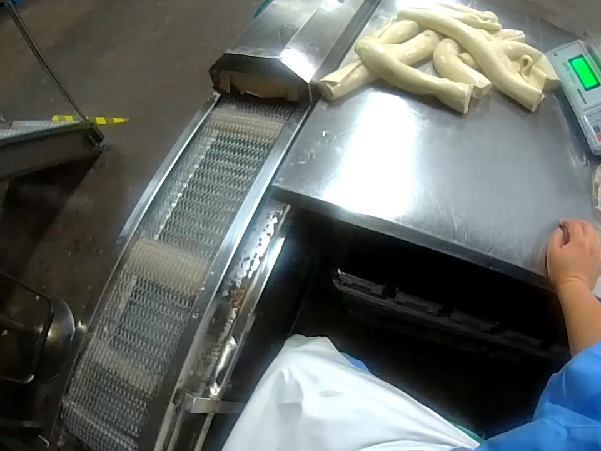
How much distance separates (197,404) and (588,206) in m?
0.72

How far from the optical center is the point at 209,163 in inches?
25.78

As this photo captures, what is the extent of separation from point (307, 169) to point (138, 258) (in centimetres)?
30.6

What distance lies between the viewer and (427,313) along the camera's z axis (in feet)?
2.17

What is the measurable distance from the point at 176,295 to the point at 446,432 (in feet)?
1.42

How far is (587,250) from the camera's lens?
439mm

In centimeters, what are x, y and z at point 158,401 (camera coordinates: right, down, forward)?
(-20.5, 23.8, 46.9)

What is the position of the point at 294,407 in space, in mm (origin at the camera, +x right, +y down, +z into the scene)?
(-13, 284, 556)

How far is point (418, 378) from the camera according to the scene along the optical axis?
118.1cm

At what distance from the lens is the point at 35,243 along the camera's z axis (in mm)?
1508

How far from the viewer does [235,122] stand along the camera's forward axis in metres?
0.69

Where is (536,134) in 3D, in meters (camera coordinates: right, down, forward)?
(0.439, -0.187, 0.616)

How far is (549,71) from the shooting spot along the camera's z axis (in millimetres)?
639

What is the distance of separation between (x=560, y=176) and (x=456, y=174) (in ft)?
0.69

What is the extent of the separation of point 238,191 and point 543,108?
0.61 metres

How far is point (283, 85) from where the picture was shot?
25.71 inches

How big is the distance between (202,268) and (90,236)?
1.38 m

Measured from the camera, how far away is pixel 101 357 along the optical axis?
515 millimetres
